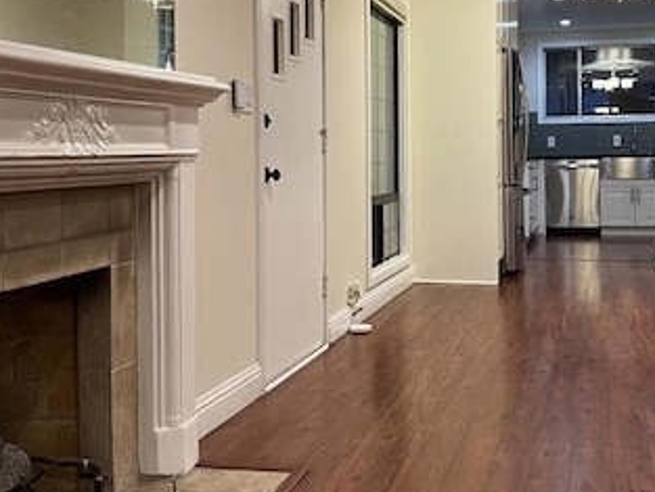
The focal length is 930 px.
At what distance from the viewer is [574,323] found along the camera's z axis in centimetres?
513

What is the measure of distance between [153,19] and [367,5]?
271 centimetres

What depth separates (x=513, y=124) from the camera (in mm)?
6935

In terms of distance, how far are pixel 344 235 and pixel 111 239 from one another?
2.41m

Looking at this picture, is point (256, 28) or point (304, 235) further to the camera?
point (304, 235)

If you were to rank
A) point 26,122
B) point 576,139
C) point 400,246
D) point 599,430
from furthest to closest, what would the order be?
point 576,139, point 400,246, point 599,430, point 26,122

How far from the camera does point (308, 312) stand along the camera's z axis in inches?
173

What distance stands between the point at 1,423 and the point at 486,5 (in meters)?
4.64

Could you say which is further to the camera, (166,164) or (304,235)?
(304,235)

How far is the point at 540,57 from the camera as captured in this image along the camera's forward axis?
10.9m

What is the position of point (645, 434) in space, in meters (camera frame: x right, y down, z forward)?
(1.09, 0.64, 3.15)

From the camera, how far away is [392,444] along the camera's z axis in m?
3.16

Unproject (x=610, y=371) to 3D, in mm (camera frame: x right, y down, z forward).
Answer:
(1233, 547, 4012)

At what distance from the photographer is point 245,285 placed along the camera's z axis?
11.9 feet

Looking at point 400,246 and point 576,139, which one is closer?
point 400,246

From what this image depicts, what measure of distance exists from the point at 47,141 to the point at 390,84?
4.37 meters

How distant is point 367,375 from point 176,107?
178 centimetres

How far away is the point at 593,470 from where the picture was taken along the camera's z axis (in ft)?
9.32

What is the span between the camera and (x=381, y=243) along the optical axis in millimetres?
6067

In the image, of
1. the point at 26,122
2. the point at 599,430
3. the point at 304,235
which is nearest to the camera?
the point at 26,122

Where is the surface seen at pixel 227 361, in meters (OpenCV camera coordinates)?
(-0.36, 0.41, 3.49)

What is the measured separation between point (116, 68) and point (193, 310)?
89 cm

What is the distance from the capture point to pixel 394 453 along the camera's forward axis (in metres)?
3.07
